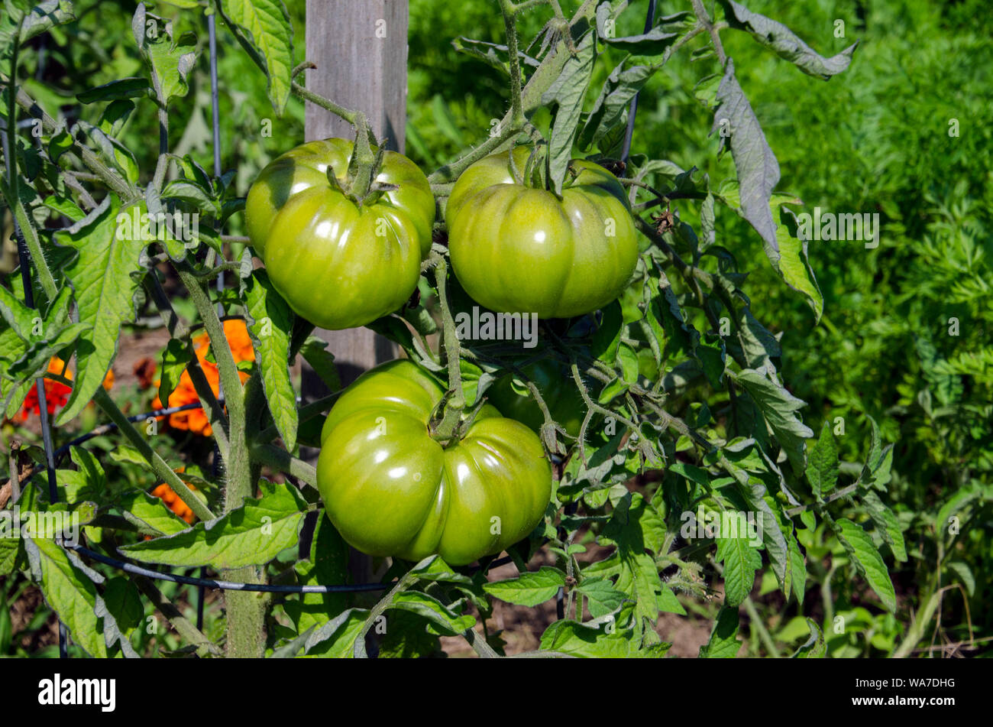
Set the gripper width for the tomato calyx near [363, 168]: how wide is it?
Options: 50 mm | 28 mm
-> 28 mm
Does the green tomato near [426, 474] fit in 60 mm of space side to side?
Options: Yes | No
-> No
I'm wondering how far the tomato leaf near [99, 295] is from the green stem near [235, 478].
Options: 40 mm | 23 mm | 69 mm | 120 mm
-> 120 mm
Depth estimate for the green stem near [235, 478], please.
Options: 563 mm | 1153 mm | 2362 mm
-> 563 mm
